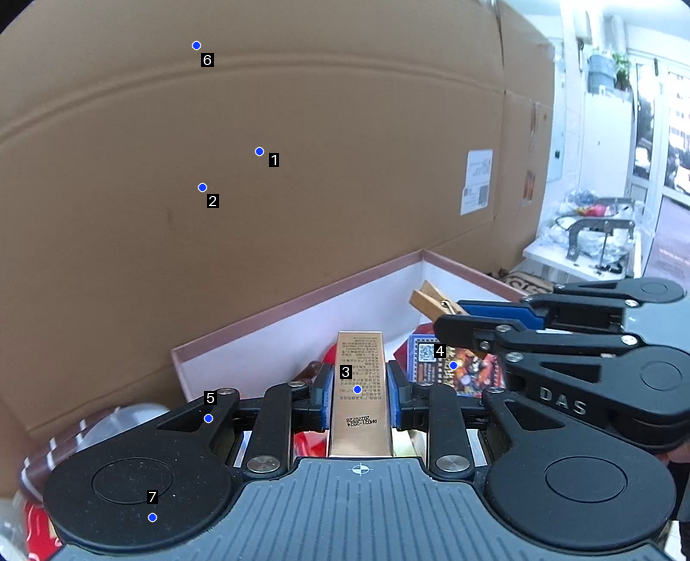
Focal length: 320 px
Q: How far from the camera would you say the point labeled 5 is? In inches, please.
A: 3 in
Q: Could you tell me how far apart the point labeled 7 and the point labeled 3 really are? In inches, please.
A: 4 in
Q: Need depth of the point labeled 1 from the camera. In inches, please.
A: 9 in
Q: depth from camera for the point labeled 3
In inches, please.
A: 5 in
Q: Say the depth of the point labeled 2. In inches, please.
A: 8 in
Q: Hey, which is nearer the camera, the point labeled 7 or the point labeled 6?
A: the point labeled 7
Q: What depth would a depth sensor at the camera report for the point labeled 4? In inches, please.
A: 11 in
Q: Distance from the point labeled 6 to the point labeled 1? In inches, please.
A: 4 in
